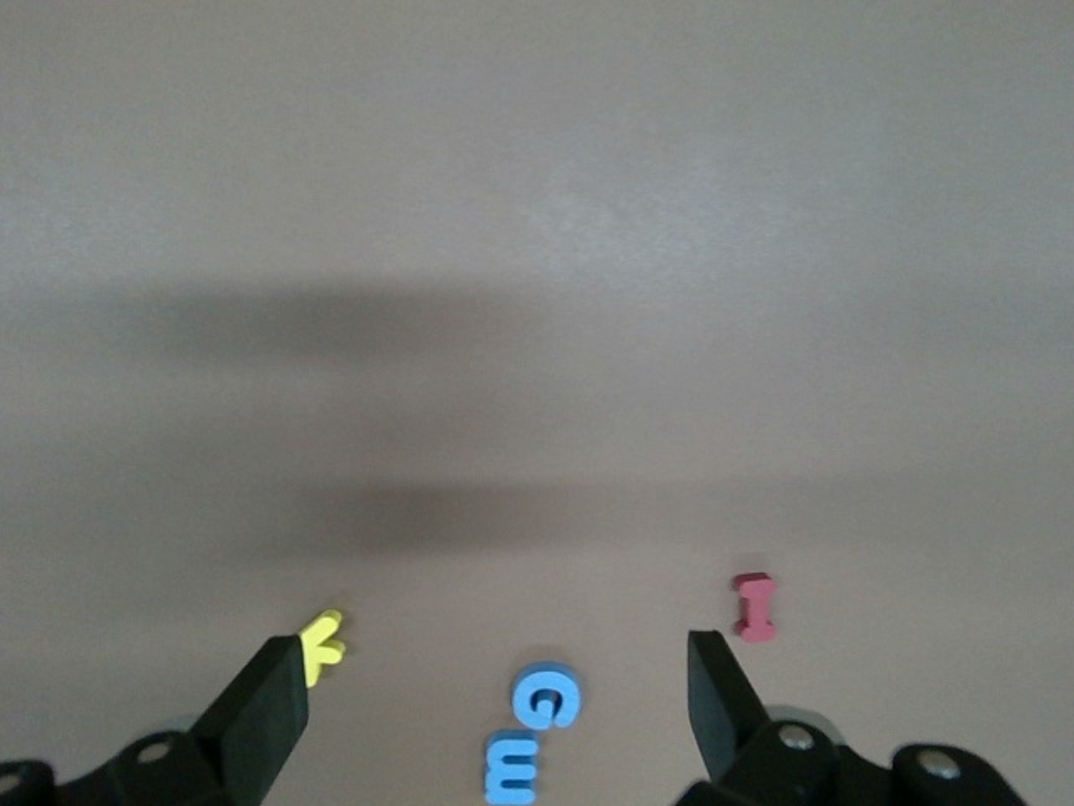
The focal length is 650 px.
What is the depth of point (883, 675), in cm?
31.8
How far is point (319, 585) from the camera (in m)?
0.29
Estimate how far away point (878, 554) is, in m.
0.30
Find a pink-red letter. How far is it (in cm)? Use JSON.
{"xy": [754, 607], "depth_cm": 29.8}
